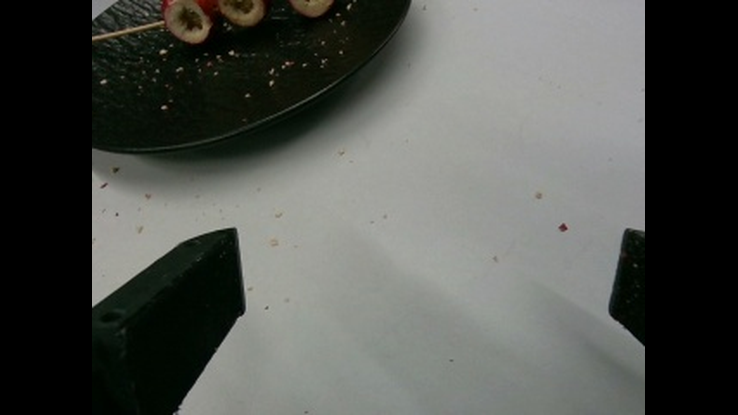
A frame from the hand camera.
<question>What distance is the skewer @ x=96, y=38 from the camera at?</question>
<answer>24 centimetres</answer>
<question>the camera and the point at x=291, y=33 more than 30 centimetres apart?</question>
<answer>No</answer>
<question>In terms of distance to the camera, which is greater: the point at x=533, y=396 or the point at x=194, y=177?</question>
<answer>The point at x=194, y=177</answer>
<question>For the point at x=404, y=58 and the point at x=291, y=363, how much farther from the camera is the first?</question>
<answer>8 centimetres</answer>
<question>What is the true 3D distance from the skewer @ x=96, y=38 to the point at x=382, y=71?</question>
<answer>18 centimetres</answer>
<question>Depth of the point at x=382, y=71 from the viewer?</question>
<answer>20 centimetres</answer>
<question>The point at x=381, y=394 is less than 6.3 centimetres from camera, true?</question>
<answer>No</answer>
